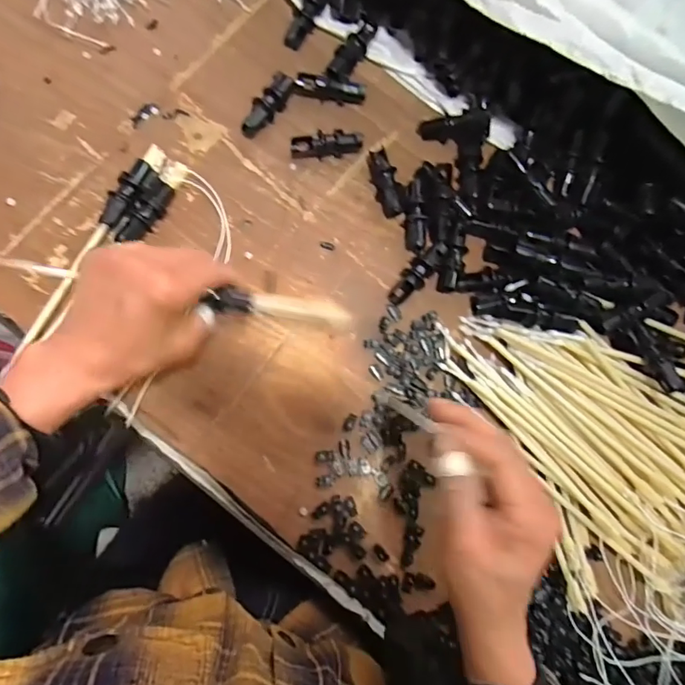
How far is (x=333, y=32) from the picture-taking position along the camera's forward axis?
18.71 inches

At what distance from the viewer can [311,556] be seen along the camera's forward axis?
39.6 centimetres

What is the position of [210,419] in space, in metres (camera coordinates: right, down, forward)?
(-0.112, 0.065, 0.408)

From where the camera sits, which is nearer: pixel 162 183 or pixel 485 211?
pixel 162 183

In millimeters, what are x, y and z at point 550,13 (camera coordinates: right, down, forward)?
(154, -243, 356)

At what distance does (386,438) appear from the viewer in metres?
0.423

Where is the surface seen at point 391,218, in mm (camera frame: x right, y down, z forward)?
(47, -120, 466)

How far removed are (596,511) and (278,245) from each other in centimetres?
36.5

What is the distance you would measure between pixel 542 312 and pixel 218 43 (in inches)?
15.64

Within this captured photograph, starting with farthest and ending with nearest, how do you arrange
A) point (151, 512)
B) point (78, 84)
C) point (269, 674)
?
1. point (151, 512)
2. point (78, 84)
3. point (269, 674)

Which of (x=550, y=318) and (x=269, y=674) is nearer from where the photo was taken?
(x=269, y=674)

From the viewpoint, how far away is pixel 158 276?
0.289 m

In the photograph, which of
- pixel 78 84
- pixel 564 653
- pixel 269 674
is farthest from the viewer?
pixel 78 84

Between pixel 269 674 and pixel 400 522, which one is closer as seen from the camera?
pixel 269 674

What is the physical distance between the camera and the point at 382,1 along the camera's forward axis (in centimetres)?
46.6

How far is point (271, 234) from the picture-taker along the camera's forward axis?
446 mm

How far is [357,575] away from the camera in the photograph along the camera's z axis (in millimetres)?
399

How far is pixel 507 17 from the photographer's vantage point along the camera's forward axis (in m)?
0.366

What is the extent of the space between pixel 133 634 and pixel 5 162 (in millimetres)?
399

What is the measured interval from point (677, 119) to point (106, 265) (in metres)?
0.449

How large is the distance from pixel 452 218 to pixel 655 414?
0.834 feet

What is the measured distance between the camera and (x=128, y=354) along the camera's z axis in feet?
0.956

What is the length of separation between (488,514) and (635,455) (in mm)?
242
